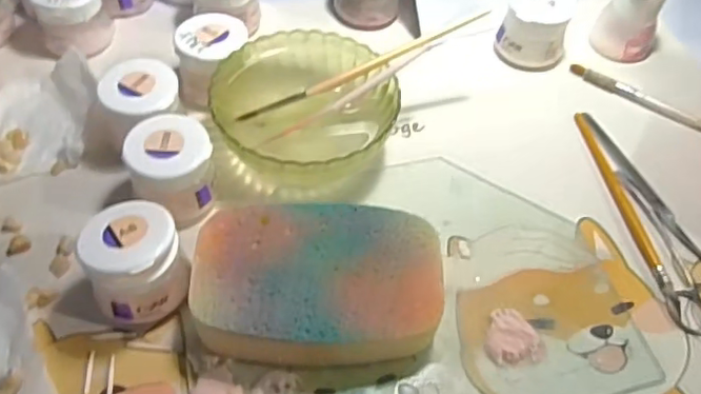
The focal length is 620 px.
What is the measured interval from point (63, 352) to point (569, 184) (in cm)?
33.9

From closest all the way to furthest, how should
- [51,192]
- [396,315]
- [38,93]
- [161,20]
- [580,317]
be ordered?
1. [396,315]
2. [580,317]
3. [51,192]
4. [38,93]
5. [161,20]

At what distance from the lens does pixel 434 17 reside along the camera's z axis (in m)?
0.514

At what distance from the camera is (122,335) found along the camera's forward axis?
0.353 metres

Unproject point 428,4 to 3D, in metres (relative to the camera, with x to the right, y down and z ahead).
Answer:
(0.063, -0.155, 0.503)

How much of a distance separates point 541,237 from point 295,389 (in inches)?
7.31

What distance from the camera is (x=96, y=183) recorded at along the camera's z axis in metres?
0.416

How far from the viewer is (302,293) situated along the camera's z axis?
332 millimetres

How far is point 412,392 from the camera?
1.112 feet

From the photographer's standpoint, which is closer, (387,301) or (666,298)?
(387,301)

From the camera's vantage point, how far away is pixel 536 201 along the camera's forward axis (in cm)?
42.5

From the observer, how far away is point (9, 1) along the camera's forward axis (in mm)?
503

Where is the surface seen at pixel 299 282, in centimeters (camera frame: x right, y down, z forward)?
(-2.8, 4.6, 33.7)

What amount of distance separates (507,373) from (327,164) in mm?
157

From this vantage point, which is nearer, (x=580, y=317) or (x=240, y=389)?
(x=240, y=389)

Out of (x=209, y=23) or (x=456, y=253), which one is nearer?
(x=456, y=253)

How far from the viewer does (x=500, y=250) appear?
398 millimetres

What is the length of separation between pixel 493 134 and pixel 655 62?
188 mm

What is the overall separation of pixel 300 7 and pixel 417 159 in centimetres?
22.4

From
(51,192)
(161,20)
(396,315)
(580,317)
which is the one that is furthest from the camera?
(161,20)

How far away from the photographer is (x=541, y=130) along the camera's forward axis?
0.468 meters

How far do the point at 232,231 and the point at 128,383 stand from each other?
0.098 m

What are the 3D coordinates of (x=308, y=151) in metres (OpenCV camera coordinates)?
(-0.028, -0.031, 0.426)
